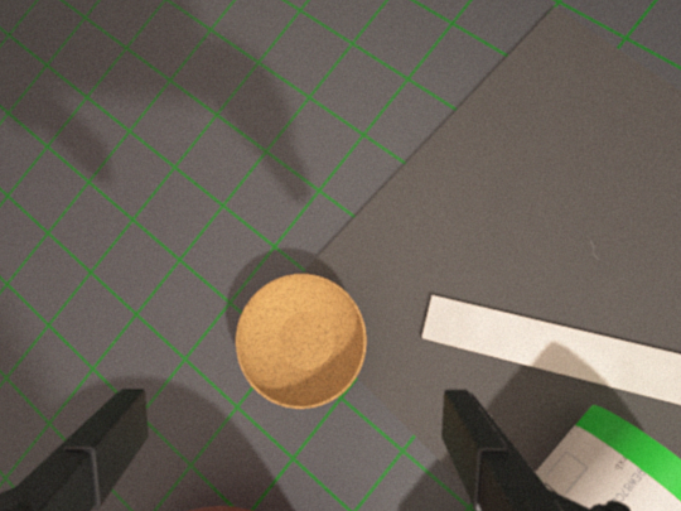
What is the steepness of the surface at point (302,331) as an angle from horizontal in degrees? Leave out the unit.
0
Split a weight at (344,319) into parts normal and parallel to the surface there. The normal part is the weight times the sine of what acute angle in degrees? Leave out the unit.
56
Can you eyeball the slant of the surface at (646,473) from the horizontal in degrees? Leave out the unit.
12
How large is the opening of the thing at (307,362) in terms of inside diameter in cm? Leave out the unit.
8.0
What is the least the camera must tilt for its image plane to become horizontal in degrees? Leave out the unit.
13
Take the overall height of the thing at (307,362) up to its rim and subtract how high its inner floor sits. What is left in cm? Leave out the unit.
2.0
